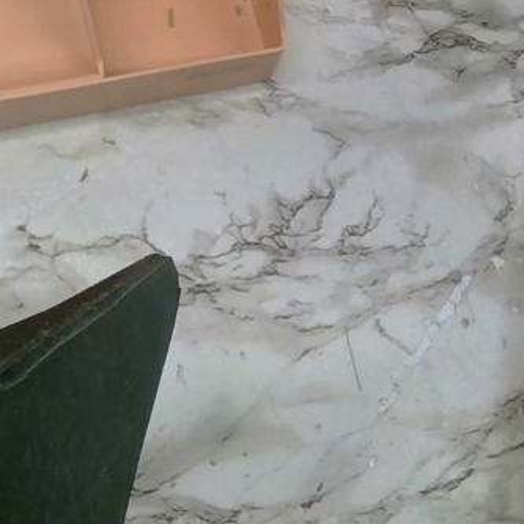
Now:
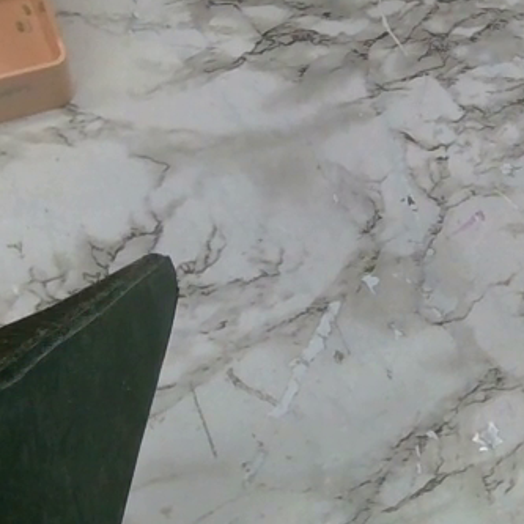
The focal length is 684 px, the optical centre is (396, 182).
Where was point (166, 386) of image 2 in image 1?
[323, 327]
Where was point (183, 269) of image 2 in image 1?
[348, 231]
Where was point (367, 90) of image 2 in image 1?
[512, 95]
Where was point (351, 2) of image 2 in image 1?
[507, 14]
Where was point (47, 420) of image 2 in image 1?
on the gripper
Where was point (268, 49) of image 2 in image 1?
[433, 50]
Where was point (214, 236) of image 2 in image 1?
[375, 207]
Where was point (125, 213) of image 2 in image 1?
[306, 177]
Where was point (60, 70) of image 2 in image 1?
[277, 55]
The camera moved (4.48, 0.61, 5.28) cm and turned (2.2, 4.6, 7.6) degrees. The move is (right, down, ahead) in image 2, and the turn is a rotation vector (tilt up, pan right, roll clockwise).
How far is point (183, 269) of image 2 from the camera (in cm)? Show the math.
Same point in image 1: (348, 231)
Lens distortion: small
With the camera's turn undone = (348, 231) rotated by (-2.2, -4.6, -7.6) degrees = (301, 268)
Shift in x = 301 - 183 = 118 px
Pixels from centre = 301 - 396 = -95 px
Depth = (focal length * move right - pixels from centre * move ahead) / shift = (684 * 4.48 - (-95) * 5.28) / 118 = (3064.32 - (-501.6)) / 118 = 3565.92 / 118 = 30.2 cm
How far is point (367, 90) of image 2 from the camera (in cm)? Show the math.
Same point in image 1: (512, 95)
Lens distortion: small
With the camera's turn undone = (512, 95) rotated by (-2.2, -4.6, -7.6) degrees = (445, 111)
Shift in x = 445 - 367 = 78 px
Pixels from centre = 445 - 396 = 49 px
Depth = (focal length * move right - pixels from centre * move ahead) / shift = (684 * 4.48 - 49 * 5.28) / 78 = (3064.32 - 258.72) / 78 = 2805.6 / 78 = 36.0 cm
